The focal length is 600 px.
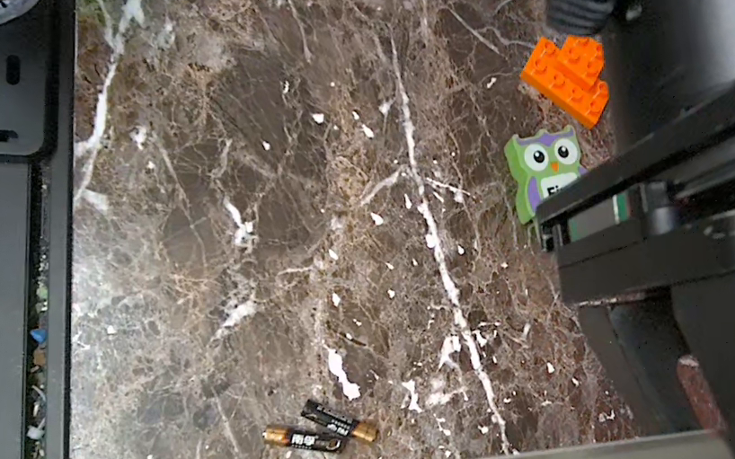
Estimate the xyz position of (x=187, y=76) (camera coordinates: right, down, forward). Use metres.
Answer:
(-0.100, -0.081, 0.404)

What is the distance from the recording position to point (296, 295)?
375mm

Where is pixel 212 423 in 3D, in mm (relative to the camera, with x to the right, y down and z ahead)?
(-82, 102, 351)

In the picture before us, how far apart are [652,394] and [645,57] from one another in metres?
0.067

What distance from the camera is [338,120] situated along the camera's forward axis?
1.341ft

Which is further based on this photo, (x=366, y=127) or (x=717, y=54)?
(x=366, y=127)

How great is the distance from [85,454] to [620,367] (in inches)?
11.90

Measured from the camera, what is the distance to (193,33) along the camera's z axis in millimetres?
412

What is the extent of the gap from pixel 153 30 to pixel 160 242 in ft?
0.399

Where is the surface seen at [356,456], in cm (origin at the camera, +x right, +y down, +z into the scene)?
(-0.5, 12.6, 35.3)

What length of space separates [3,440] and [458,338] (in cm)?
24.2

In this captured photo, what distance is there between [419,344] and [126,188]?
0.184m

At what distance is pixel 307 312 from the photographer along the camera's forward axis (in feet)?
1.224

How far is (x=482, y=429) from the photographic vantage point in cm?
36.5

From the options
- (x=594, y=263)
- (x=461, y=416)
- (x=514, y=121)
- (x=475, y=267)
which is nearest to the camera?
(x=594, y=263)

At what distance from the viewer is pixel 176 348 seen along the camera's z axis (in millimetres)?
360

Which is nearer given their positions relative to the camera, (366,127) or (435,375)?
(435,375)

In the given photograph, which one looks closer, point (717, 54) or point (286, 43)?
point (717, 54)

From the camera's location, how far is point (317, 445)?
1.139ft

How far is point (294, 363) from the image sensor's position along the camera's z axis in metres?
0.364

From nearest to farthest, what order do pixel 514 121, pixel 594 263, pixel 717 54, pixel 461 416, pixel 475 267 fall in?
pixel 717 54 < pixel 594 263 < pixel 461 416 < pixel 475 267 < pixel 514 121

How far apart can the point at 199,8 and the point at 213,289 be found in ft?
0.537

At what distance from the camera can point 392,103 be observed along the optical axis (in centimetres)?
41.6
